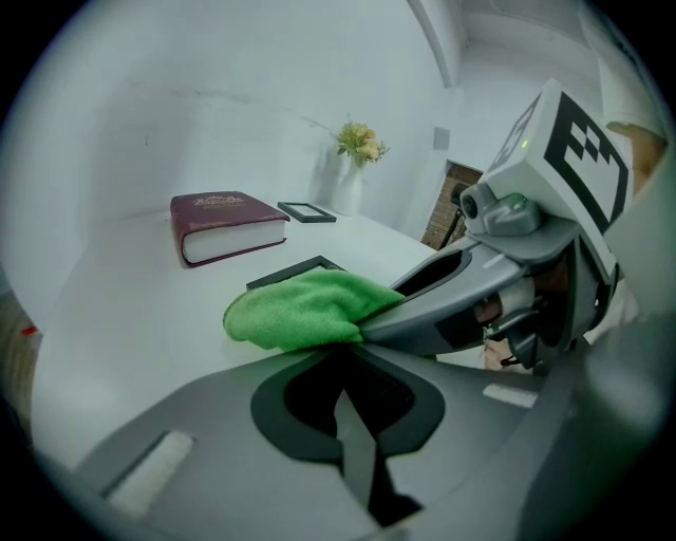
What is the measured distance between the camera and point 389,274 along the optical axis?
0.265 meters

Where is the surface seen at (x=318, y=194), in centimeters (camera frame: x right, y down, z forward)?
(-8.2, -28.8, 59.8)

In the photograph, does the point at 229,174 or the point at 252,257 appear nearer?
the point at 252,257

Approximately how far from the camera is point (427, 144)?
111.1cm

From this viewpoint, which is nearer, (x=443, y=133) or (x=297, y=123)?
(x=297, y=123)

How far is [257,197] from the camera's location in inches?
16.83

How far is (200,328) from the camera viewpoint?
10.3 centimetres

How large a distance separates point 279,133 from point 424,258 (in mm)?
543

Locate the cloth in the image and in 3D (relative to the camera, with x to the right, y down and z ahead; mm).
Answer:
(306, 306), at (-19, 23, 90)

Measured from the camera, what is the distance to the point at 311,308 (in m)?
0.091

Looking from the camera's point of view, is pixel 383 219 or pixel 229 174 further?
pixel 383 219

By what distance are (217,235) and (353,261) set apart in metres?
0.206

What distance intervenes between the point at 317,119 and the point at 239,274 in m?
0.562

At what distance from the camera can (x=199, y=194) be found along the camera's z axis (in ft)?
0.829

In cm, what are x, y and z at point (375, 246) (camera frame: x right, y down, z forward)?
(8.5, -4.9, 36.7)

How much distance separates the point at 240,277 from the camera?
0.553 ft

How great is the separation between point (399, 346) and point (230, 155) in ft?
1.676

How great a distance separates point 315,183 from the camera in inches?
21.99
